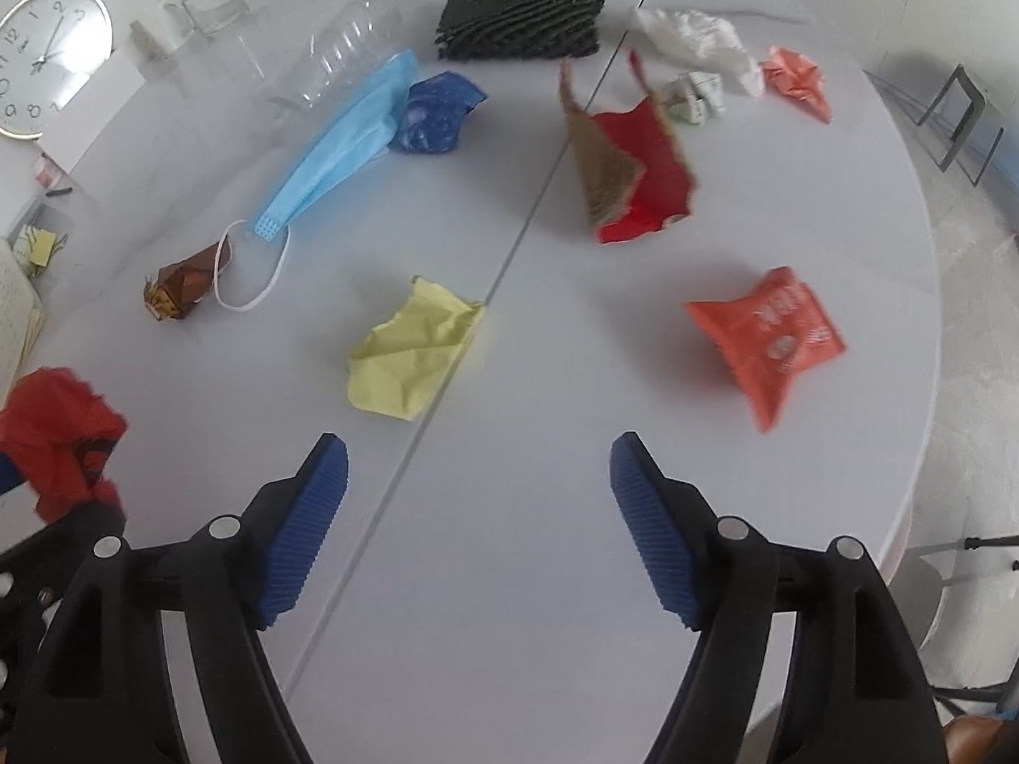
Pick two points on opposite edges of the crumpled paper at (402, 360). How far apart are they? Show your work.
True size ≈ 6.0 cm
Endpoints: (369, 412), (449, 289)
Apparent size = √((449 − 369)² + (412 − 289)²) = 147 px
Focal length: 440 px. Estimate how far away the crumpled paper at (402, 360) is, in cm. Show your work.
Distance from the camera = focal length × true size / apparent size = 440 × 6.0 / 147 = 18.0 cm
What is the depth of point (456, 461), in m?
0.17
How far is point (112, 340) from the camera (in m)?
0.24
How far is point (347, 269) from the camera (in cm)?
21.6
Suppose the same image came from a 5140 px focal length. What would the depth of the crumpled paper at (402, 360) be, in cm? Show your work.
Distance from the camera = focal length × true size / apparent size = 5140 × 6.0 / 147 = 209.8 cm
